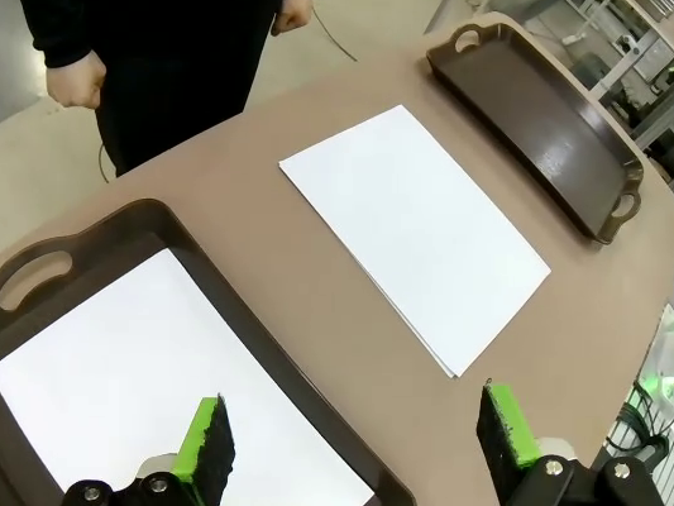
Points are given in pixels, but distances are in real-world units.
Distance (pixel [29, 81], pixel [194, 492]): 196 cm
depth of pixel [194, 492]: 9 cm
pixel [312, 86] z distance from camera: 56 cm
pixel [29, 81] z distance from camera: 145 cm
